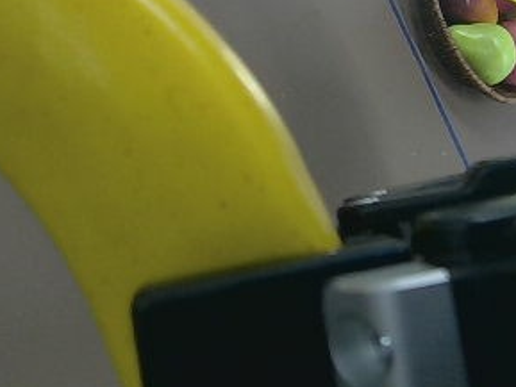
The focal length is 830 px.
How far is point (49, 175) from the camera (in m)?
0.135
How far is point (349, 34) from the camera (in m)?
0.866
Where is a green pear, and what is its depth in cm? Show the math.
Position in the image: (486, 47)
Edge pixels: (472, 24), (507, 75)
Apparent span = sqrt((507 - 472)^2 + (75 - 24)^2) = 62 px
Real span: about 7.4 cm
Depth = focal length * real span / apparent span = 830 * 7.4 / 62 = 99.1 cm
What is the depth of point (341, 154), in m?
0.789
